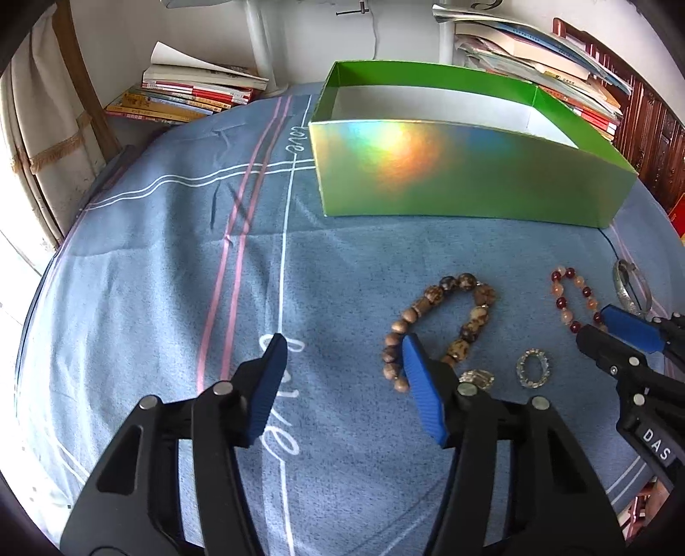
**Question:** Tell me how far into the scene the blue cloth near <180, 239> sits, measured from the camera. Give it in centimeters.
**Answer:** 18.8 cm

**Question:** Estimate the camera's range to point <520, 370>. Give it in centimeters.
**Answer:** 11.0 cm

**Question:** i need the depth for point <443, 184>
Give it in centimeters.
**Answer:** 15.3 cm

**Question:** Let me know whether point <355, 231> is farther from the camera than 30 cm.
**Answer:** no

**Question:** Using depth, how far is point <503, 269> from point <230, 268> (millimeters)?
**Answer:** 184 mm

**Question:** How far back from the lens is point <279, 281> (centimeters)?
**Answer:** 16.0 cm

